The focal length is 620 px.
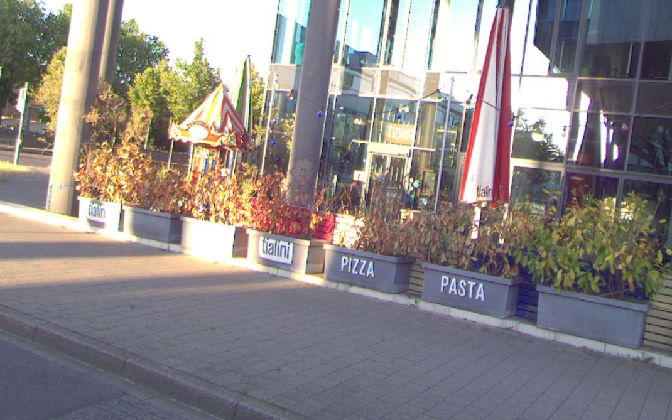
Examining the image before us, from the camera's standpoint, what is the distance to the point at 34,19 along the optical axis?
6945 cm

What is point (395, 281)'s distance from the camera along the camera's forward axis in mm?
7153

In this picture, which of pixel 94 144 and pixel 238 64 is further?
pixel 238 64

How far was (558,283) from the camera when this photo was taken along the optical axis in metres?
6.16

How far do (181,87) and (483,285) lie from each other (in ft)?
88.0

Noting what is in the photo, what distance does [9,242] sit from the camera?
327 inches

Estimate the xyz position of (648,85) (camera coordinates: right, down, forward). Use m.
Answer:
(7.04, -2.71, 13.52)

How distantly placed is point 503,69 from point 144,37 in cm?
7102

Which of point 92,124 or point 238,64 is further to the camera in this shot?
point 238,64

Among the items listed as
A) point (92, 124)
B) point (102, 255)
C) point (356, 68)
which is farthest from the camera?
point (356, 68)

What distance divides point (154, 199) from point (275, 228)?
2230mm

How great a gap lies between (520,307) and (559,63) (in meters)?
9.60

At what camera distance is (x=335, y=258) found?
7.56 metres

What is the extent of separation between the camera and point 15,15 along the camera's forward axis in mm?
70353

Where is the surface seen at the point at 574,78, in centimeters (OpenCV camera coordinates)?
(569, -302, 1436)

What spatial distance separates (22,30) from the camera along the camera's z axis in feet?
213

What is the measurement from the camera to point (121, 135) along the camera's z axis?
12.1 metres

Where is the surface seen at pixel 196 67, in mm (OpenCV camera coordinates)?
(-6858, -6804, 30685)

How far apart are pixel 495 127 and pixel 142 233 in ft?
19.3

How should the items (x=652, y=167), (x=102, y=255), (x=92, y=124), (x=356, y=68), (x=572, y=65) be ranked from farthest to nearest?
(x=356, y=68) > (x=572, y=65) > (x=652, y=167) > (x=92, y=124) > (x=102, y=255)

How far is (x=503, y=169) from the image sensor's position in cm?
1040

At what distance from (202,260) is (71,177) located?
14.8ft

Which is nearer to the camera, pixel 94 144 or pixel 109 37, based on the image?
pixel 94 144
